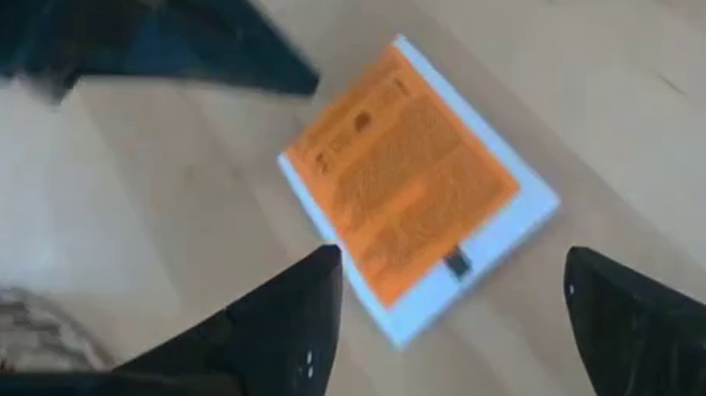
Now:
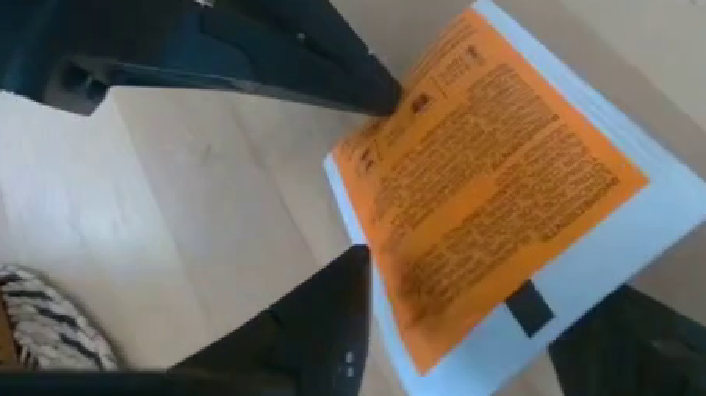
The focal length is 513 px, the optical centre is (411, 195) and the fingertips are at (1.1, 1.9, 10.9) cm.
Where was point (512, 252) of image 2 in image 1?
[444, 229]
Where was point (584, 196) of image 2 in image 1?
[485, 196]
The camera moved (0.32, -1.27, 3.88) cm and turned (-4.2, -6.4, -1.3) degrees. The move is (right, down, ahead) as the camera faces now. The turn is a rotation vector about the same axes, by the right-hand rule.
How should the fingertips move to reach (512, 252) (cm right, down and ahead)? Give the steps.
In image 1: (444, 229)
Lens distortion: small
Without the rotation = (444, 229) rotated by (4.2, 6.4, 1.3) degrees = (502, 193)
Parallax in y = 193 - 252 = -59 px
Pixels from centre = 193 - 195 = -2 px
Depth = (focal length * move down - pixels from centre * move ahead) / parallax = (513 * (-1.27) - (-2) * 3.88) / (-59) = (-651.51 - (-7.76)) / (-59) = -643.75 / (-59) = 10.9 cm
Right of the camera = (x - centre x) * depth / focal length = (512 - 411) * 10.9 / 513 = 2.1 cm
Down from the camera = (y - centre y) * depth / focal length = (252 - 195) * 10.9 / 513 = 1.2 cm
Offset = (right, down, depth) - fingertips = (2.1, 1.2, 10.9) - (1.1, 1.9, 10.9) = (1.0, -0.7, 0.0) cm
Between the fingers? yes
